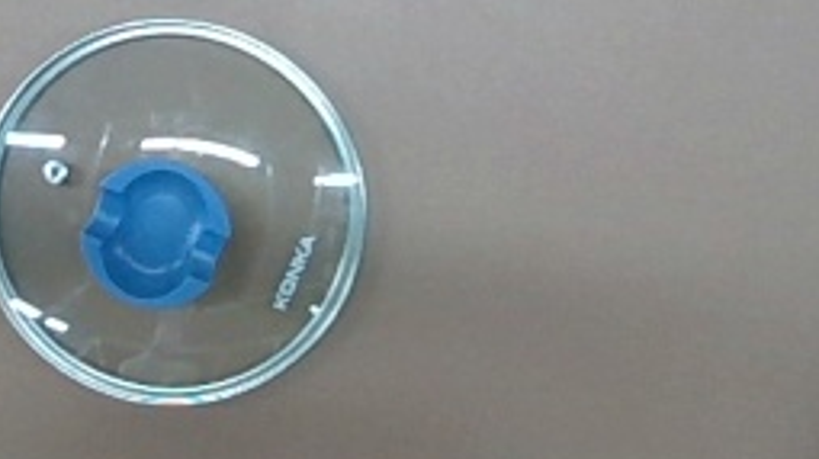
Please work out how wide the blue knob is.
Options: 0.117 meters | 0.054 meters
0.054 meters
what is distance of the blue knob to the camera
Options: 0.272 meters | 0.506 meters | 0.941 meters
0.506 meters
